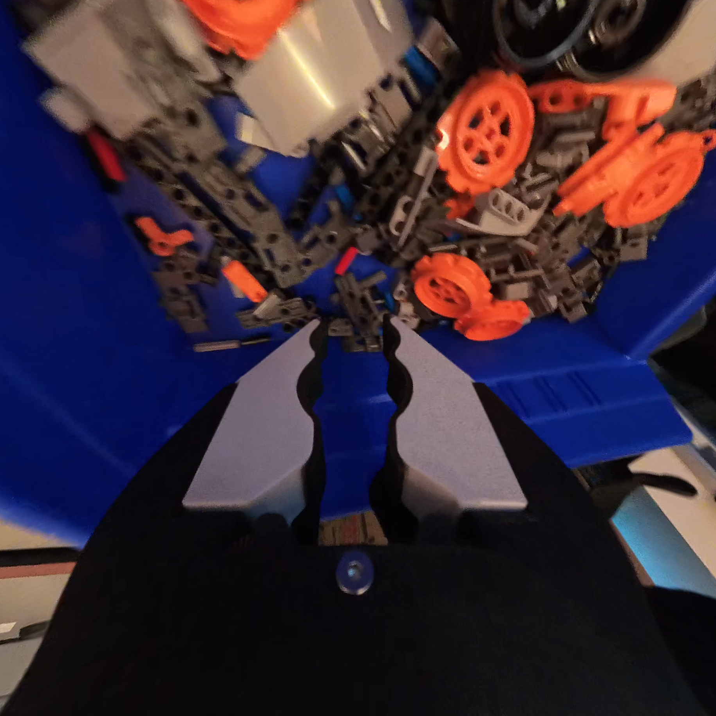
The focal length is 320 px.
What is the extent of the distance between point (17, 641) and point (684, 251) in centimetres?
664.2

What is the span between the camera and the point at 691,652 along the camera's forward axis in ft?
0.794

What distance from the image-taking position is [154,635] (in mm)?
43

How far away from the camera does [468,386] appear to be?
0.093 meters

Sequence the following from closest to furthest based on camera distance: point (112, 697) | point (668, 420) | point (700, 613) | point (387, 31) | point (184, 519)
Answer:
point (112, 697)
point (184, 519)
point (387, 31)
point (668, 420)
point (700, 613)

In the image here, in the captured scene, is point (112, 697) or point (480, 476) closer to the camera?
point (112, 697)

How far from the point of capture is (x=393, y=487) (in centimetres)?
7.4

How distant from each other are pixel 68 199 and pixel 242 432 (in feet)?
0.309

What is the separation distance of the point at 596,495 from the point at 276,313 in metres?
0.466

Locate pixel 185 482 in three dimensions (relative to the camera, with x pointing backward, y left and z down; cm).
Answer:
(-6.7, 3.6, 2.6)

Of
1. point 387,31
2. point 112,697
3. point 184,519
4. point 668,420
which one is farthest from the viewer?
point 668,420

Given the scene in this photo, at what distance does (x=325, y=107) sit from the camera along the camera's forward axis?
0.316 ft

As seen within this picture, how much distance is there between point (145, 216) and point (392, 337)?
11.0 centimetres

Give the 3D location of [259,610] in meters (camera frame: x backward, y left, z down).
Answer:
(-0.046, 0.014, 0.036)

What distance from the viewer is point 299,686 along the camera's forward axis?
0.040m

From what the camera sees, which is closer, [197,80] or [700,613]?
[197,80]

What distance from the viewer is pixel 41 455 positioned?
0.086m

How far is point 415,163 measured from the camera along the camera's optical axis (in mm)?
114

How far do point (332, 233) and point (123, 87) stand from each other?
3.02 inches

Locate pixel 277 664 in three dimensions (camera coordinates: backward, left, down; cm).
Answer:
(-4.1, 1.0, 3.9)

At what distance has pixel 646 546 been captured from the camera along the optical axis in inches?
48.46

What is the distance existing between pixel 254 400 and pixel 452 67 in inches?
4.79

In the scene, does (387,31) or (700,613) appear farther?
(700,613)
